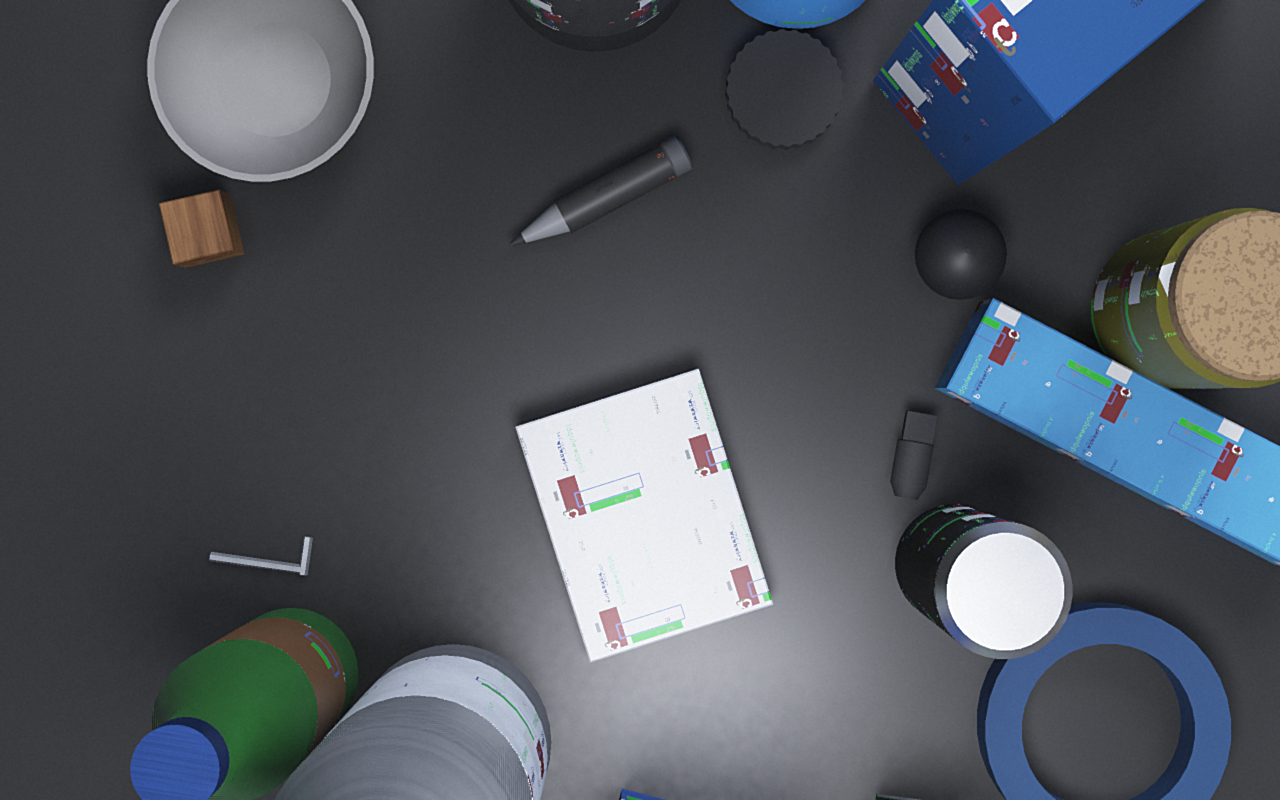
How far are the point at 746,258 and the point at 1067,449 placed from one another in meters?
0.165

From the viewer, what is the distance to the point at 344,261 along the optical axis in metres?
0.922

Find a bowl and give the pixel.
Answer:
(260, 82)

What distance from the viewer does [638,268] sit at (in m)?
0.922

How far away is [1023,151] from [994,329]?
0.301 feet

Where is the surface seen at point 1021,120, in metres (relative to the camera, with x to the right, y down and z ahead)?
(0.138, -0.101, 0.742)

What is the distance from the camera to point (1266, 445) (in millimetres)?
883

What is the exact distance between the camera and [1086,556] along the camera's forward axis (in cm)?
92.2

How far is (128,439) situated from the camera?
92.2 cm

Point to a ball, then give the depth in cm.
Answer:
(960, 254), 88.2 cm

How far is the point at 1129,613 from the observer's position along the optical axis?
898 mm

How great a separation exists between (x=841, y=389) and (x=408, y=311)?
0.197 m

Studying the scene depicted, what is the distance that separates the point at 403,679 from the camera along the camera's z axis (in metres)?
0.819

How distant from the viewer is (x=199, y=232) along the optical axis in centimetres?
89.5

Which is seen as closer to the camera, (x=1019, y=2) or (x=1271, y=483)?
(x=1019, y=2)

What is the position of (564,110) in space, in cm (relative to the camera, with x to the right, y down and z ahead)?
(-3.4, -13.0, 92.2)

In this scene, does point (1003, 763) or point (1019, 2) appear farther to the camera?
point (1003, 763)

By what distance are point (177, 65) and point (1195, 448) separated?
1.552 feet
